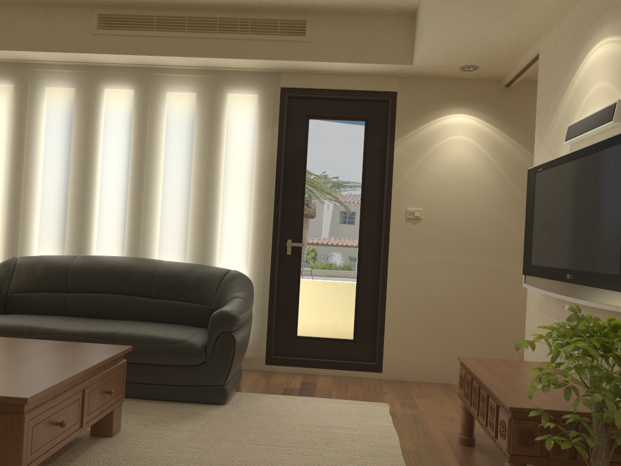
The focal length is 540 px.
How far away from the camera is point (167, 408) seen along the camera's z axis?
3.51m

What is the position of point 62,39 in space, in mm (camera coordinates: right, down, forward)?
(-2078, -1621, 4500)

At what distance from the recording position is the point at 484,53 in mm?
3974

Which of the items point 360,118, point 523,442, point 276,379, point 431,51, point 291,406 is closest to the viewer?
point 523,442

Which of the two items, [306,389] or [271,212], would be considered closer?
[306,389]

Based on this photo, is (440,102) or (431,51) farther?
(440,102)

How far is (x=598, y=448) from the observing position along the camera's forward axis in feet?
6.53

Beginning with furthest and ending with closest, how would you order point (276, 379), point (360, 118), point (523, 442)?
point (360, 118)
point (276, 379)
point (523, 442)

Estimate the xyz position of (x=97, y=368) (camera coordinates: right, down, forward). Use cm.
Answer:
(-106, 67, 266)

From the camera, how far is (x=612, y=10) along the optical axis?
105 inches

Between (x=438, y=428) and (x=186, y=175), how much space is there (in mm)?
2878

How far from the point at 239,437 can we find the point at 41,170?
3138 millimetres

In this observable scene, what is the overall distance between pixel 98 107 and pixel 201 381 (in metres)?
2.65

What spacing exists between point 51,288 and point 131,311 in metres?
0.70

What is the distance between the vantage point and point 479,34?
3643mm

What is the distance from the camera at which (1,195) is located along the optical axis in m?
4.80

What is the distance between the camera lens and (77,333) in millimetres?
3681

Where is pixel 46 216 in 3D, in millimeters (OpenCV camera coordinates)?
(-2336, -148, 4768)

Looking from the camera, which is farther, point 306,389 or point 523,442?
point 306,389

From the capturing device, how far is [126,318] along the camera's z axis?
4254 mm

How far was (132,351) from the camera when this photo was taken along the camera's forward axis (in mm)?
3636

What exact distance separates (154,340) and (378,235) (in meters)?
2.05

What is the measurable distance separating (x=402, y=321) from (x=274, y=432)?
1.79m
